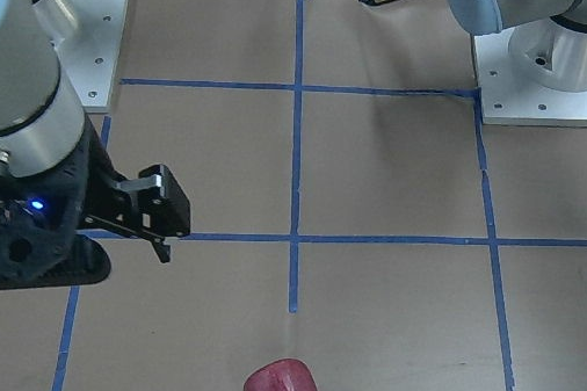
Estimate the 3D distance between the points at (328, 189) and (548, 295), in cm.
29.7
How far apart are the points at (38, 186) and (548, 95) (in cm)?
78.6
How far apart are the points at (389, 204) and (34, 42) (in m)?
0.624
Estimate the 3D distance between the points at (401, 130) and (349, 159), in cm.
8.4
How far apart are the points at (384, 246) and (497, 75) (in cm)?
31.4
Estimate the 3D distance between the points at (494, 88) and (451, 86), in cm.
5.8
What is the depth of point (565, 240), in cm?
99.0
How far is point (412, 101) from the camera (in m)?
1.092
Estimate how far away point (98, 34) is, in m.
1.104
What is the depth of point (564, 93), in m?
1.090
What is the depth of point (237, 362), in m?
0.884
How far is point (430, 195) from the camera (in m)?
1.009
